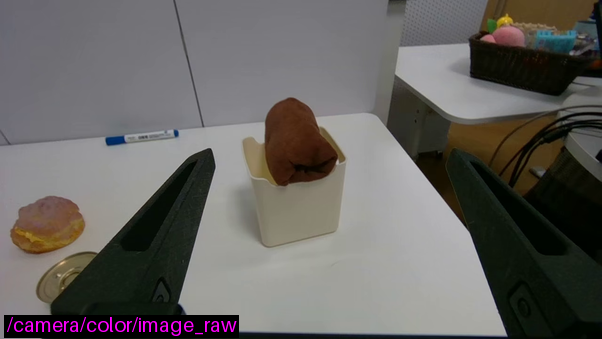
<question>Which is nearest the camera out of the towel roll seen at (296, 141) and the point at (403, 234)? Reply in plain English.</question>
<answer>Looks like the towel roll seen at (296, 141).</answer>
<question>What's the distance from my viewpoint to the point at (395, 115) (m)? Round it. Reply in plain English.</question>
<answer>Close to 1.35m.</answer>
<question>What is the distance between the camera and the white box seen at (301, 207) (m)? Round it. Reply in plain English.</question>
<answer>That's 0.38m.</answer>
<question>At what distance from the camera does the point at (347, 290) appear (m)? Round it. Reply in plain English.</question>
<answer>Approximately 0.36m.</answer>
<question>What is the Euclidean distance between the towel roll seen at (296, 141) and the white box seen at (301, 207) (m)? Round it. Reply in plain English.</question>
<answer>0.09m or so.</answer>
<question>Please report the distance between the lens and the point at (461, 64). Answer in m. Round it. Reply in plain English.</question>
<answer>1.03m, roughly.</answer>
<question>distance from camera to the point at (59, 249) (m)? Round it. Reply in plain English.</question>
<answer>Close to 0.42m.</answer>
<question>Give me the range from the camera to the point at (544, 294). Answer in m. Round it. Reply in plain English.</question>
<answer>0.07m, roughly.</answer>
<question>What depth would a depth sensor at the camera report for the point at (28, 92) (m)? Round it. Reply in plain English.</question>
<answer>0.59m, roughly.</answer>
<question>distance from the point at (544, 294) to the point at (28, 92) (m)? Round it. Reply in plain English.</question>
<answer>Close to 0.81m.</answer>
